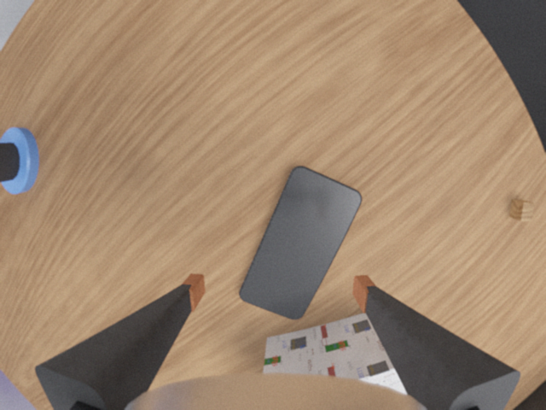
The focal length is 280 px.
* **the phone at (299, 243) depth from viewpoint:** 265 mm
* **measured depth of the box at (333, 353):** 237 mm
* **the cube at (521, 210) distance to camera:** 233 mm
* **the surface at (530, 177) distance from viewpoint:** 245 mm
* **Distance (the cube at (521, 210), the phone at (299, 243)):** 265 mm
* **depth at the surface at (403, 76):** 237 mm
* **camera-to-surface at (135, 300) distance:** 298 mm
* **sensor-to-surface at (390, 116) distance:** 246 mm
